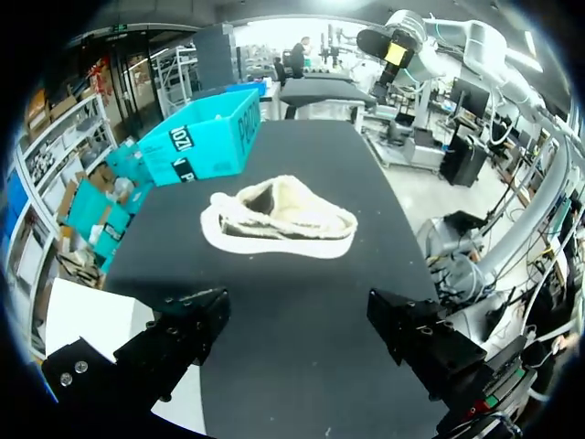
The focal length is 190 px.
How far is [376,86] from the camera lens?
0.893 ft

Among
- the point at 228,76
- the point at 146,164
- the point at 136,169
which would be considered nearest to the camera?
the point at 146,164

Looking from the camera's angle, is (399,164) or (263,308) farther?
(399,164)

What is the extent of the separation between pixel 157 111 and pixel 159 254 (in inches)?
151.32

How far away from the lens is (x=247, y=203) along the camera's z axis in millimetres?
295

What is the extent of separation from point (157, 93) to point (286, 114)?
3.135m

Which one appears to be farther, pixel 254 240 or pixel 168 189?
pixel 168 189

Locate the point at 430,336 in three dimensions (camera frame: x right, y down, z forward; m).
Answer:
(0.050, 0.042, 0.050)

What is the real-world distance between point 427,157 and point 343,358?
7.006ft

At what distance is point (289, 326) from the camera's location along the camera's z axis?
0.788ft

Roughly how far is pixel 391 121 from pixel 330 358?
8.552ft

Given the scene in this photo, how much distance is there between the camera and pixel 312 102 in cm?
114.8

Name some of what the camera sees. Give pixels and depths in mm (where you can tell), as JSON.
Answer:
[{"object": "shoe", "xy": [280, 217]}, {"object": "shoebox", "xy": [206, 137], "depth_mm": 375}]

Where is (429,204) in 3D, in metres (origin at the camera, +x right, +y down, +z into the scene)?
(1.175, -0.184, 1.439)

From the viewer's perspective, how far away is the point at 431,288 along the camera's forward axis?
26.0 cm

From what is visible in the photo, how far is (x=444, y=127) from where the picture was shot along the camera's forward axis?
2.679m

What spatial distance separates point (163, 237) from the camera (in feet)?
1.124

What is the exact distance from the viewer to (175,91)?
2.465 meters
